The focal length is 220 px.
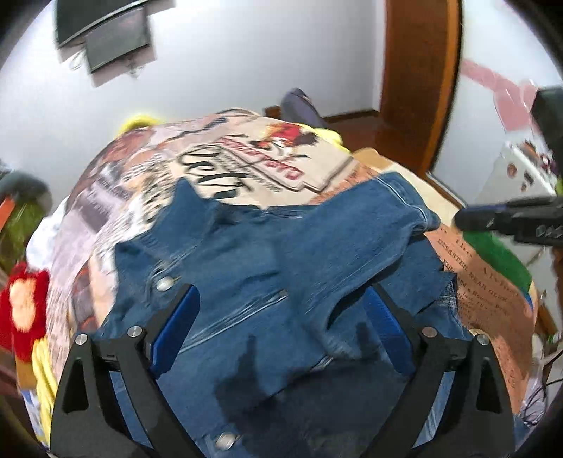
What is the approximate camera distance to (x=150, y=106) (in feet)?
3.32

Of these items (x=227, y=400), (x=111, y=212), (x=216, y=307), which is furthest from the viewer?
(x=111, y=212)

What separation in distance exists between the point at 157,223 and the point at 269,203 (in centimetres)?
17.1

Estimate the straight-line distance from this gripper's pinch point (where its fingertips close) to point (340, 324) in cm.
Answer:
9.6

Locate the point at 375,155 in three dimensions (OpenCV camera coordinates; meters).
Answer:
(0.203, -0.154, 0.424)

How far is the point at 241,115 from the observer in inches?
24.95

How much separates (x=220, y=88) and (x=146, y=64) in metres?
0.54

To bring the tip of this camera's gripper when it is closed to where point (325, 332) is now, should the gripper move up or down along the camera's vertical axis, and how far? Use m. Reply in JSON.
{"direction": "down", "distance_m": 0.060}

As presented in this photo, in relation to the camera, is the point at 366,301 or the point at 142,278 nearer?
the point at 366,301

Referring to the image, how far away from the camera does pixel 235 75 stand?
115.7cm

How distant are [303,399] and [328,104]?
198.4 centimetres

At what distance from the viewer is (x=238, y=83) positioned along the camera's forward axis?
3.962 feet

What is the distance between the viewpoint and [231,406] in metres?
0.15

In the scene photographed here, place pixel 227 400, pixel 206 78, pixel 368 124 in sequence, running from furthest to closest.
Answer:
pixel 368 124 → pixel 206 78 → pixel 227 400

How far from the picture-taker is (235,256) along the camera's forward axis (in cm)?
26.5

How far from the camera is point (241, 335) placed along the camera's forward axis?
205 millimetres

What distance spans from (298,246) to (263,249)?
60 millimetres

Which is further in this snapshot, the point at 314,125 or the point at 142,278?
the point at 314,125

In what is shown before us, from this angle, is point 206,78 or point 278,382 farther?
point 206,78

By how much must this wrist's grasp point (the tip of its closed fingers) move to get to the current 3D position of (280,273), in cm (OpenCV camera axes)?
(-0.2, 1.7, 10.4)

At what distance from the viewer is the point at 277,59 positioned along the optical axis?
119.1 centimetres

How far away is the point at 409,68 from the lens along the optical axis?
121.6cm

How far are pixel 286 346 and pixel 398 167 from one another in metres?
0.40

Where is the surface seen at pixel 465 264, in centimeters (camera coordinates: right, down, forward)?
(26.7, 5.4, 22.7)

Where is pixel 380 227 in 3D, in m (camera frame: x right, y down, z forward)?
(0.095, 0.001, 0.195)

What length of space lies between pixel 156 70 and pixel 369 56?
1804 millimetres

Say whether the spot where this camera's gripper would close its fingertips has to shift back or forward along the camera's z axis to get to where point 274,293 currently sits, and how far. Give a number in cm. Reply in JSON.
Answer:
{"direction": "forward", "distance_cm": 10.0}
